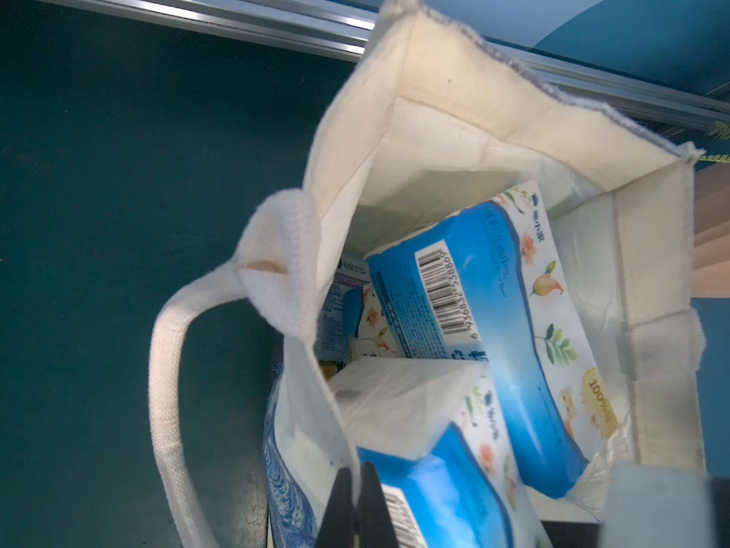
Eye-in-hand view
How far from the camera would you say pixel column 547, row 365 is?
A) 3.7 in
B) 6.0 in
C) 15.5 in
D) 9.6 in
B) 6.0 in
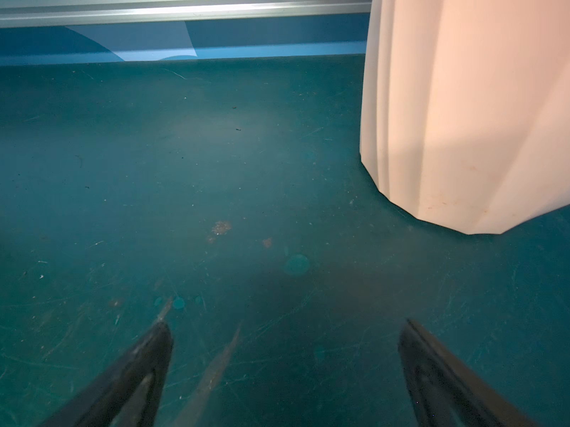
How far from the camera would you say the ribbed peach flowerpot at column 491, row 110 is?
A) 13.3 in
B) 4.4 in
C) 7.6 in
B) 4.4 in
